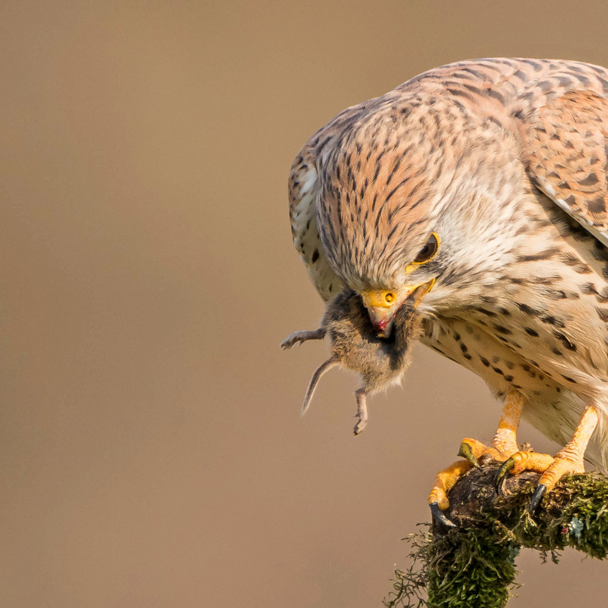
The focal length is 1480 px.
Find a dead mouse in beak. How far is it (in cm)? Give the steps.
Pixel: (362, 346)
Edge pixels: (281, 346), (420, 334)
Apparent size = sqrt((420 - 281)^2 + (346 - 334)^2) = 140 px
Actual size ≈ 4.2 cm
Depth = focal length * actual size / apparent size = 1480 * 4.2 / 140 = 44.4 cm
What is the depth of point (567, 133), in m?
0.469
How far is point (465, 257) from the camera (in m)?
0.440
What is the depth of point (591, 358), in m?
0.470
